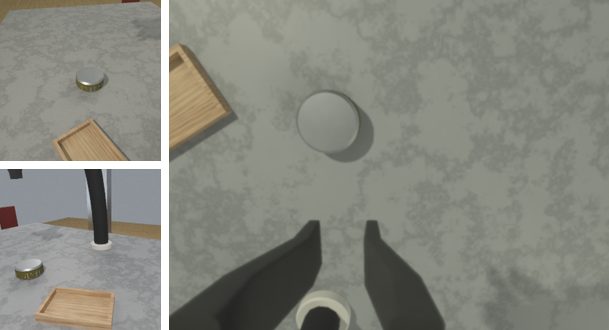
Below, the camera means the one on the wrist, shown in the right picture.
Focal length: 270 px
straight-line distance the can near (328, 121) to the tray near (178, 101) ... 22.2 centimetres
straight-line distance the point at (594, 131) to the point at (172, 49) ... 59.6 centimetres
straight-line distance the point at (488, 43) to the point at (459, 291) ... 38.9 centimetres
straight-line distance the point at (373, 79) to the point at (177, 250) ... 42.1 centimetres
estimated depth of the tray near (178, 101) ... 38.0 centimetres
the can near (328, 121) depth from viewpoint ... 35.8 centimetres
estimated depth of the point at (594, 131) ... 40.2 centimetres
